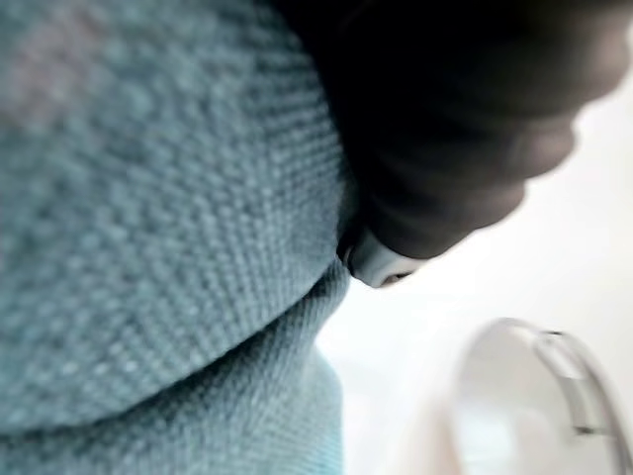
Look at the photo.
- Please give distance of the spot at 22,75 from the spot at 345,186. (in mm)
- Around 60 millimeters, point to point.
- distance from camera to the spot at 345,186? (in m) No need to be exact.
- It's about 0.08 meters away.
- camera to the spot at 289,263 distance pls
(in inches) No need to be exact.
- Roughly 3 inches from the viewpoint.
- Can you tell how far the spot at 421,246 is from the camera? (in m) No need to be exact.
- Its depth is about 0.07 meters.
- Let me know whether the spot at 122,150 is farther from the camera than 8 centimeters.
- no
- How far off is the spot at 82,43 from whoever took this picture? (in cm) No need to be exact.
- Around 4 centimeters.
